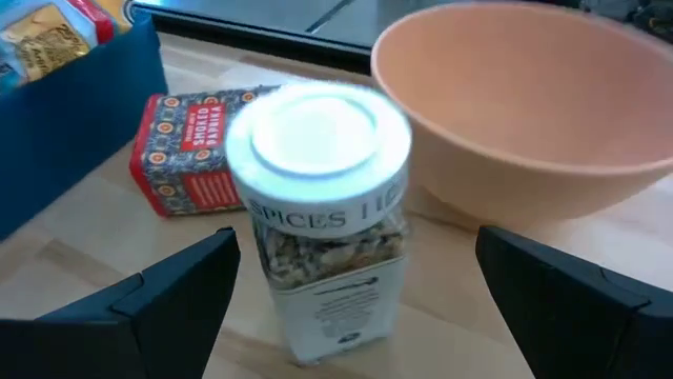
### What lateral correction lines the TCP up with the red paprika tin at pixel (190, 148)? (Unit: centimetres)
8.5 cm to the left.

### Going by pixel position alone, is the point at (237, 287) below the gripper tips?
Yes.

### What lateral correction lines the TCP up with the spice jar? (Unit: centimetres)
1.3 cm to the left.

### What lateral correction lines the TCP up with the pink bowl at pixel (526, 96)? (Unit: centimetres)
11.1 cm to the right.

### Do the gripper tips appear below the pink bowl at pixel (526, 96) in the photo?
Yes.

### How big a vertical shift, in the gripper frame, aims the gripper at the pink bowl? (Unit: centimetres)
3.4 cm up.

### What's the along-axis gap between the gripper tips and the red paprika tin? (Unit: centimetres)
7.7 cm.

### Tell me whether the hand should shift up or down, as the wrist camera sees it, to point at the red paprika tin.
Up.

